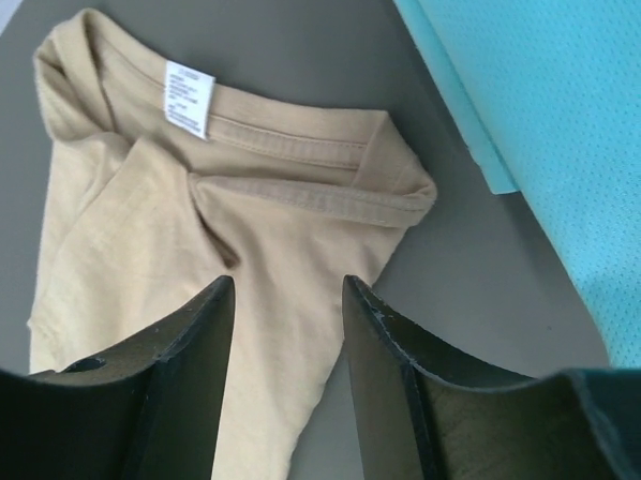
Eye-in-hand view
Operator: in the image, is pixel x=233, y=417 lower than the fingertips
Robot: yes
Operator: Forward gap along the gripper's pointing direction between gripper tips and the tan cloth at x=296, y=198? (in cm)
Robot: 4.1 cm
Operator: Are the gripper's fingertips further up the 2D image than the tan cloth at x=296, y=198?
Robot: no
